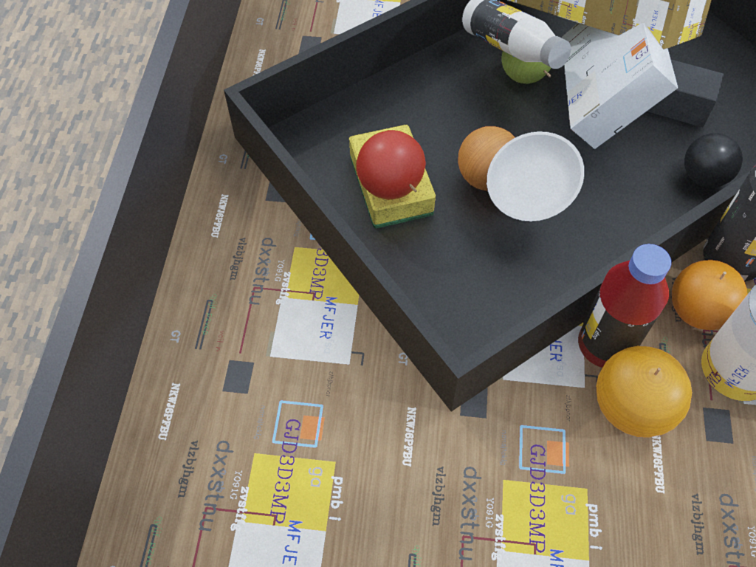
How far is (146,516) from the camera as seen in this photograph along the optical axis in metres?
0.68

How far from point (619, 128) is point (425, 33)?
0.882 feet

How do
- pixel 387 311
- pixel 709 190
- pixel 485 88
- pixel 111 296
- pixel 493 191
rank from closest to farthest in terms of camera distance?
1. pixel 111 296
2. pixel 387 311
3. pixel 493 191
4. pixel 709 190
5. pixel 485 88

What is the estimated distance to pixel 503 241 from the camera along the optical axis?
0.82 metres

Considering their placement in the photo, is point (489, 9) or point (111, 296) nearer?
point (111, 296)

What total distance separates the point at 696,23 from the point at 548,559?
55.9 cm

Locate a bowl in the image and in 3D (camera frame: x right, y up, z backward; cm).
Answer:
(535, 176), at (15.7, 10.7, -79.4)

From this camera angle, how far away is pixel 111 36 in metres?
1.84

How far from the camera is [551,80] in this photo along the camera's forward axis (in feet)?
3.08

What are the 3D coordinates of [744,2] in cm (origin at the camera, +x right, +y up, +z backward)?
(43.6, 33.4, -94.9)

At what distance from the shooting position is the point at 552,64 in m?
0.82

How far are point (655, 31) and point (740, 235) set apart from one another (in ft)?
0.74

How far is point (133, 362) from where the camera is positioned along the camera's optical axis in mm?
751

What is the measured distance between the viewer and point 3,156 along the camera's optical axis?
165.8cm

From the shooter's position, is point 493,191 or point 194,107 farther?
point 194,107

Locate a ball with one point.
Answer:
[713, 160]

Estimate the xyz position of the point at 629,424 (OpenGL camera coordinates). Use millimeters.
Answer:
(214, -120, -678)

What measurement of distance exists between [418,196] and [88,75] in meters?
1.24

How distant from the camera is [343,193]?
85.4cm
